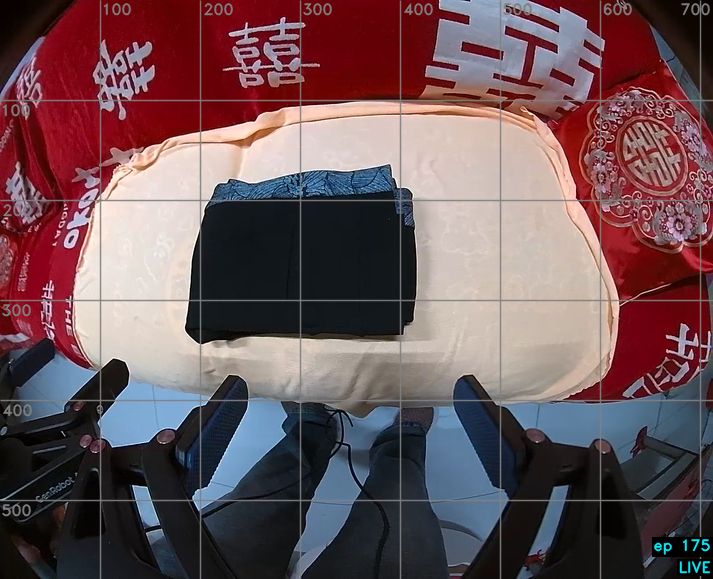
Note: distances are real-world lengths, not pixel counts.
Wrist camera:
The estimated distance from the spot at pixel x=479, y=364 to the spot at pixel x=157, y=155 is 30 inches.
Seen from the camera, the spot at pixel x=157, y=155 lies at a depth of 18 inches.
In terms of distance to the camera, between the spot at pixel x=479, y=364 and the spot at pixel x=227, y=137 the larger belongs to the spot at pixel x=227, y=137.
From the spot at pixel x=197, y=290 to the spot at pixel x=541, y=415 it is 41 inches.
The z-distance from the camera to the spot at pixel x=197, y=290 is 12 inches.
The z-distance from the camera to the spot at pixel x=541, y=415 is 29 inches.
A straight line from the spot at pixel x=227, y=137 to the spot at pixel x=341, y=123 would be 9 inches long.
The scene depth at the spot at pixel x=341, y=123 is 17 inches.
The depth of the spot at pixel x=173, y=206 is 17 inches.
